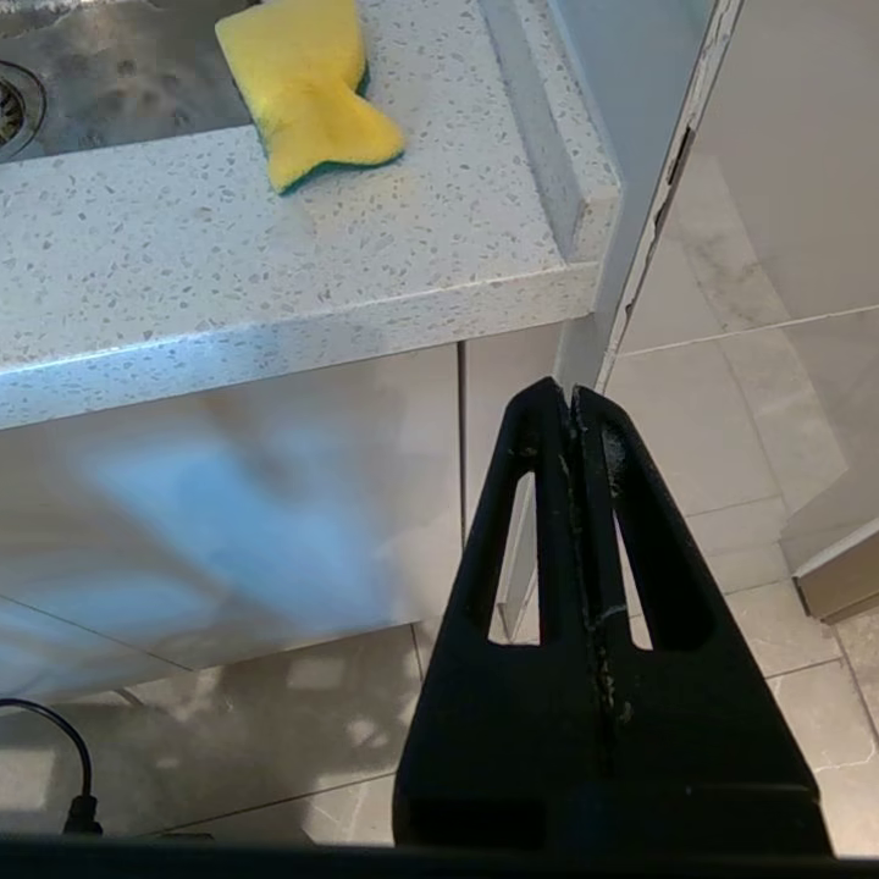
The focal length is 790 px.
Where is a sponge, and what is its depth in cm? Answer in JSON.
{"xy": [311, 84], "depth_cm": 33.6}
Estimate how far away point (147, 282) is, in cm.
31.0
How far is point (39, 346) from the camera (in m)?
0.301
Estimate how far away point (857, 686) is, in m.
1.018
